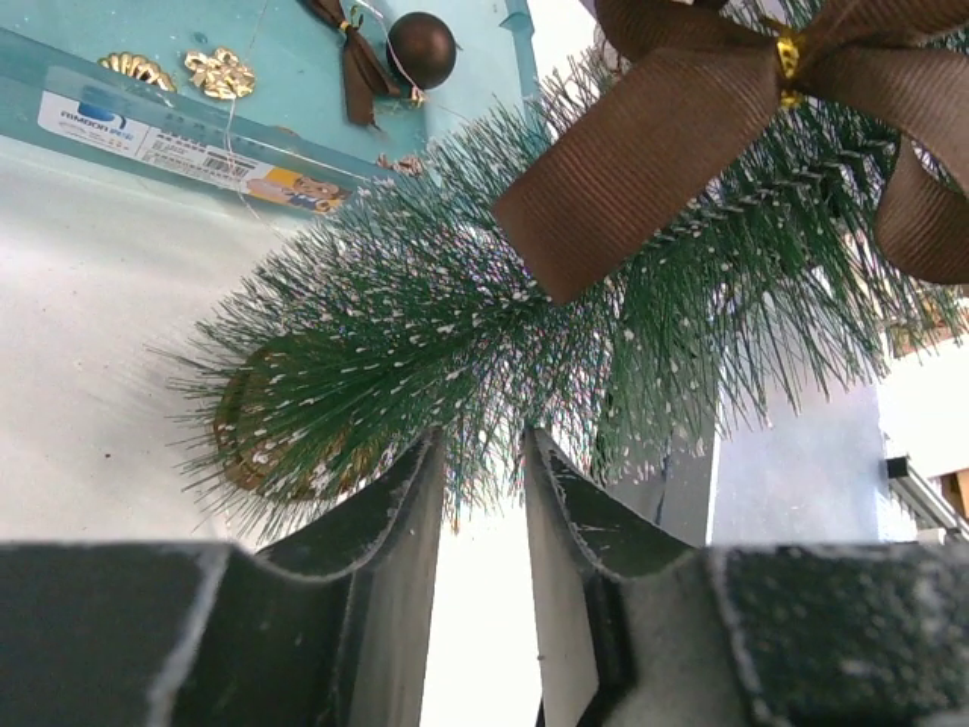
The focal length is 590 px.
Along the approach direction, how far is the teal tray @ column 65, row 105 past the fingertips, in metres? 0.135
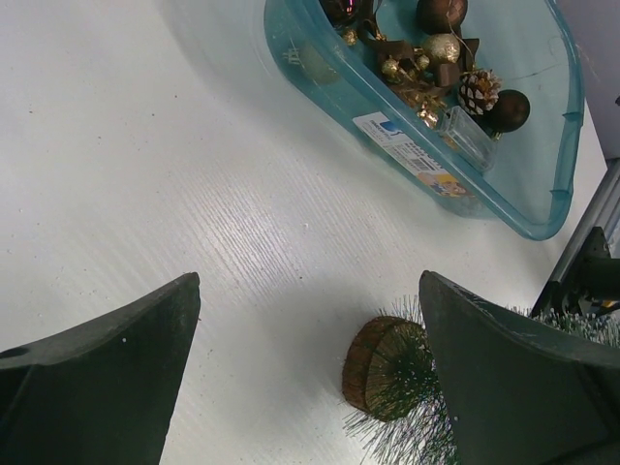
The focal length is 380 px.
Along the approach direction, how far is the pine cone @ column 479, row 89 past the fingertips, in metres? 0.277
